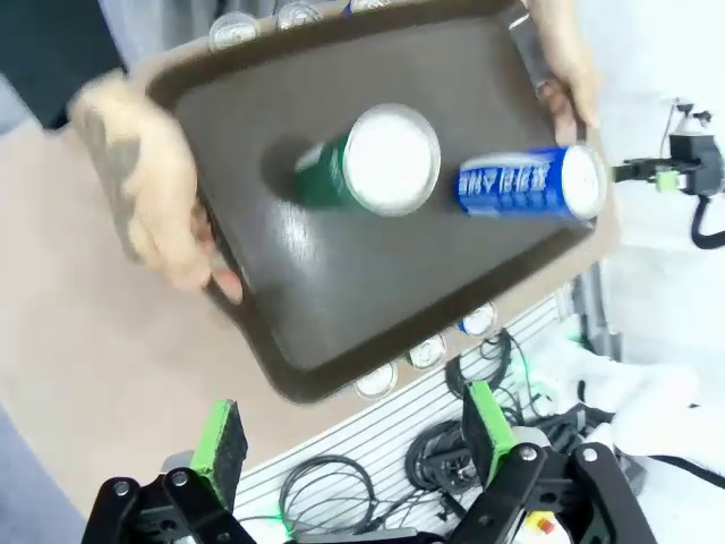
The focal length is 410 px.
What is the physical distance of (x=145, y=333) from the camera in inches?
19.20

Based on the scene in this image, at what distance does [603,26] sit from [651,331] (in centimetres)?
154.9

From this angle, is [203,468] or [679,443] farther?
[679,443]

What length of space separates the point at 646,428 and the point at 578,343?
0.395 metres

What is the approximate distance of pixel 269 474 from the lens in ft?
2.394

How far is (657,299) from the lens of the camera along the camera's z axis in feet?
5.597

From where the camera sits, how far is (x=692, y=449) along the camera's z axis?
49.5cm

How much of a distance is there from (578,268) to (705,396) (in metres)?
1.634

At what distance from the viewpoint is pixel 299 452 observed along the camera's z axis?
0.751 m

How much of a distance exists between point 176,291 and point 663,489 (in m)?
2.993

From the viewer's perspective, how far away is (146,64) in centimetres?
43.7

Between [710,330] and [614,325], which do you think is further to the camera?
[614,325]

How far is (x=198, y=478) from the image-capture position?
0.104m

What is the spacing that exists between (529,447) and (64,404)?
59.5cm

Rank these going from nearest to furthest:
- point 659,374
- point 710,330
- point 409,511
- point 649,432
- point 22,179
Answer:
point 22,179
point 649,432
point 659,374
point 409,511
point 710,330

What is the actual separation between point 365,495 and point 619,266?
184.3 centimetres

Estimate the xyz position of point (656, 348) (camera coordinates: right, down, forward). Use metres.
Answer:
(1.587, 0.387, 1.783)

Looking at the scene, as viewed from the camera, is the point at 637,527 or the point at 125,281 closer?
the point at 637,527

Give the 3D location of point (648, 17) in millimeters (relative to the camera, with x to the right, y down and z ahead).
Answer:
(1168, -1052, 1118)

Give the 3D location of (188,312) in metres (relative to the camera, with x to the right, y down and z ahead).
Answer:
(-0.227, 0.047, 0.505)

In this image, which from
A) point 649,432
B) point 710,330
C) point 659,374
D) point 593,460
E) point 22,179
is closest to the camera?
point 593,460

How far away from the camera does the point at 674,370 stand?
651 millimetres

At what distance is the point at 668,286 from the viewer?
1.608m
